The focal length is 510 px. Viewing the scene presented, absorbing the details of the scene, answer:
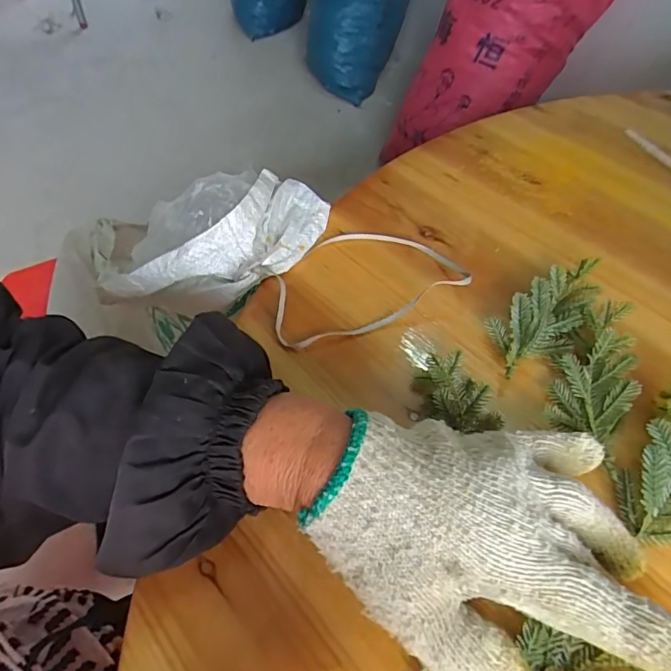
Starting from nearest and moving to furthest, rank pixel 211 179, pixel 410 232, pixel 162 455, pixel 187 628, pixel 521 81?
pixel 162 455, pixel 187 628, pixel 211 179, pixel 410 232, pixel 521 81

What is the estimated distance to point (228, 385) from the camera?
24.8 centimetres

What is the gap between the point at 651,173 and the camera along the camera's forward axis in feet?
1.655

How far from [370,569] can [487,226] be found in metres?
0.326

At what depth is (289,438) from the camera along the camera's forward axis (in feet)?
0.761

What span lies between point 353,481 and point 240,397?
70mm

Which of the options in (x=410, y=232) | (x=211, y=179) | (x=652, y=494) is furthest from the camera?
(x=410, y=232)

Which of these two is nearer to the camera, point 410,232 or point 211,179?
point 211,179

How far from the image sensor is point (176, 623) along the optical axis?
24.3 centimetres

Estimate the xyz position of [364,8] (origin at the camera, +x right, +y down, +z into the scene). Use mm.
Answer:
(128, -1435, 2232)

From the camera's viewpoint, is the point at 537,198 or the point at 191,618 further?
the point at 537,198

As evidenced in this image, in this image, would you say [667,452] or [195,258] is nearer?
[667,452]

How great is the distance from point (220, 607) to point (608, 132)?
0.579m

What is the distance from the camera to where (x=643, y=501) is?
272mm

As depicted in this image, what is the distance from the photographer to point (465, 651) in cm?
20.7

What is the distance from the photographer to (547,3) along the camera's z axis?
1241 millimetres

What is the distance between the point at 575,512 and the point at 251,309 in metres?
0.250

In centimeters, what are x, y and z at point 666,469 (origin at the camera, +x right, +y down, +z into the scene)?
(17.9, 7.3, 27.5)

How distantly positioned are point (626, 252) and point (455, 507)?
1.057 ft

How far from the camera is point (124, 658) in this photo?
234mm

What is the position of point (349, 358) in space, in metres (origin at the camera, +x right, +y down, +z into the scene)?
(0.010, 0.016, 0.350)

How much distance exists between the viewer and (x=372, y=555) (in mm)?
209

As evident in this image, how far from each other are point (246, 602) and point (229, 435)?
8.5cm
